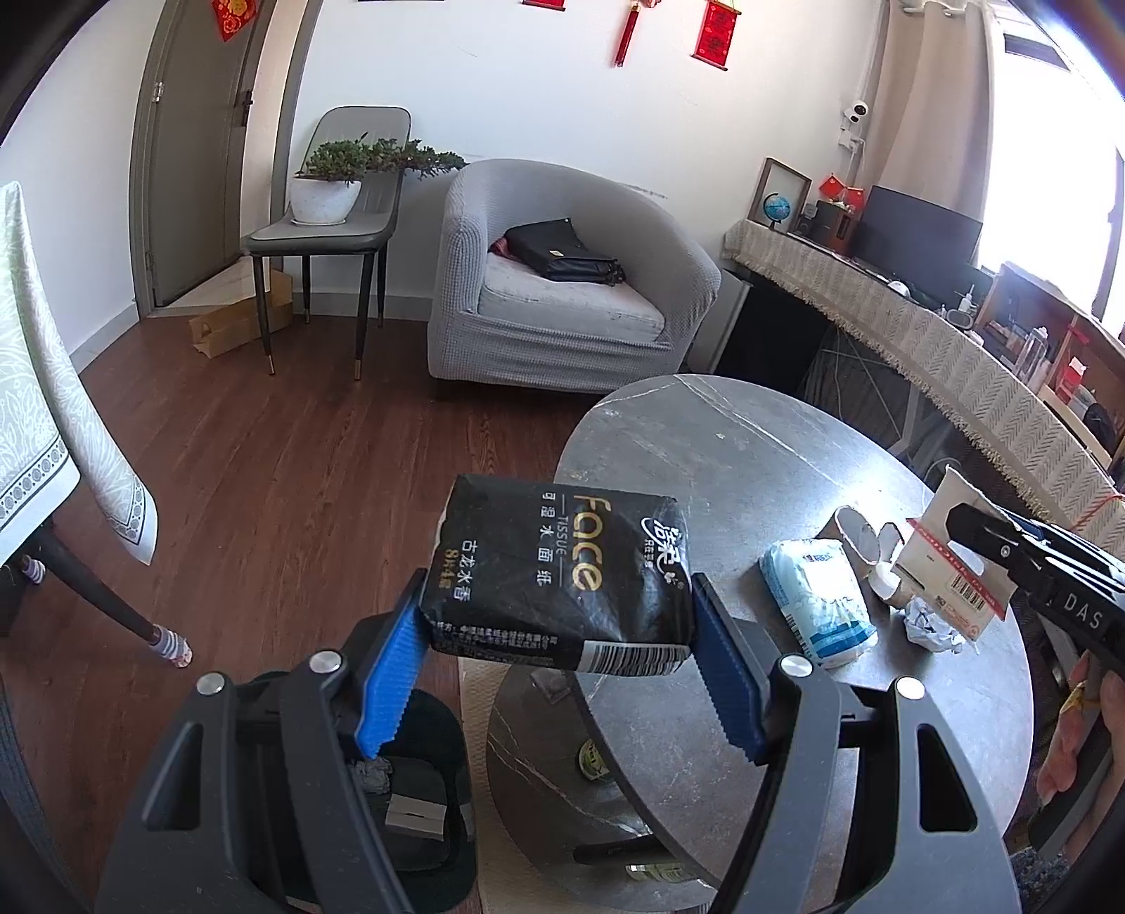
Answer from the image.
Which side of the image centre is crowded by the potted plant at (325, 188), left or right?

left

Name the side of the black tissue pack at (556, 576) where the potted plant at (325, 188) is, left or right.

left

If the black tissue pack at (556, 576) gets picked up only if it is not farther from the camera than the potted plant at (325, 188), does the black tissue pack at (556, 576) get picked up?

yes

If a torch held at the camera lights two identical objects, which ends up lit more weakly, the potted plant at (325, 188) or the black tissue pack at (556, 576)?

the potted plant

